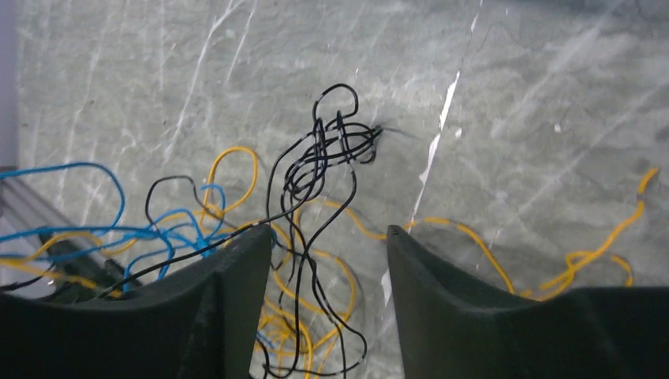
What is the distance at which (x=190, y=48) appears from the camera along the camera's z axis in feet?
0.768

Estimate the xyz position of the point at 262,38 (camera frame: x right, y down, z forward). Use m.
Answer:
(-0.046, -0.088, 0.200)

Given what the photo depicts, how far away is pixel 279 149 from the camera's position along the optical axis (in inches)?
7.92

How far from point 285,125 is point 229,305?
4.90 inches

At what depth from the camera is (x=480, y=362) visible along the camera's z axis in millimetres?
55

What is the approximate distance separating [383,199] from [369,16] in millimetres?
88

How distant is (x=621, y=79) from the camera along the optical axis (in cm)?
11.8

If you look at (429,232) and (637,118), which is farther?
(429,232)

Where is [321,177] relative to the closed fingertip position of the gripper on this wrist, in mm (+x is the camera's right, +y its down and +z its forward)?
(-5, -25, 38)

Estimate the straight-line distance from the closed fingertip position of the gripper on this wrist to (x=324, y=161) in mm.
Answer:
49

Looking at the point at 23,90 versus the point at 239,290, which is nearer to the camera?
the point at 239,290

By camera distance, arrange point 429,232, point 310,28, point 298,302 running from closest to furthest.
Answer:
point 429,232 < point 310,28 < point 298,302

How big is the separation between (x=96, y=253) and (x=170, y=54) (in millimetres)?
225

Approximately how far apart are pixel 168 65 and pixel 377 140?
7.01 inches

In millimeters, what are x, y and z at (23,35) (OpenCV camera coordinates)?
(-355, -170, 379)

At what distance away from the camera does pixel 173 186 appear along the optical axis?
260 mm

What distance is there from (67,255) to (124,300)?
37.7 cm

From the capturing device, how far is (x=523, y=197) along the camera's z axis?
13.7cm

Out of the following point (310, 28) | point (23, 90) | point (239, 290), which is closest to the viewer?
point (239, 290)

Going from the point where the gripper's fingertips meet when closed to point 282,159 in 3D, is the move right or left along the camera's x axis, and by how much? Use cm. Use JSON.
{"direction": "left", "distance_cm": 2.8}

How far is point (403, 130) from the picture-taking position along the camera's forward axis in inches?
6.32

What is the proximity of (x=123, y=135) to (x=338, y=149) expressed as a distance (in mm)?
217

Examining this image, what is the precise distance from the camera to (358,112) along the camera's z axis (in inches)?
6.77

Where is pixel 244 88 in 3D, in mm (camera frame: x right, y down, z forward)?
(-60, -62, 211)

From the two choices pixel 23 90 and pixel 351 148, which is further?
pixel 23 90

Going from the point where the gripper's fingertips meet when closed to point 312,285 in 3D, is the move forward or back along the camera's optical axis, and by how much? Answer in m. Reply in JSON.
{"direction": "forward", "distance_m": 0.049}

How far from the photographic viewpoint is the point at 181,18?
236 millimetres
